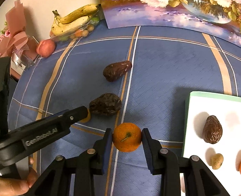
Checking: how far is the orange mandarin at (x=126, y=137) from my camera right now? (in centimeters) Return JSON.

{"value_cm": 10.8}

Report the point-to-point distance between the spot at (x=104, y=123) and the orange mandarin at (x=126, y=137). (in centimeters) Return JSON.

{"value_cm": 7.8}

please estimate depth for the spot at (x=111, y=156)
(in centimeters) Return JSON.

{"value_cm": 15.3}

Which sits in front relative to the camera, the spot at (x=191, y=170) or the spot at (x=94, y=123)? Return JSON.

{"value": "spot at (x=191, y=170)"}

In terms of depth, which comes first from the camera: the spot at (x=104, y=123) or the spot at (x=163, y=166)? Return JSON.

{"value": "spot at (x=163, y=166)"}

Checking: how far is the spot at (x=125, y=194) from my camera right now? (in centimeters) Return JSON.

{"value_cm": 12.0}

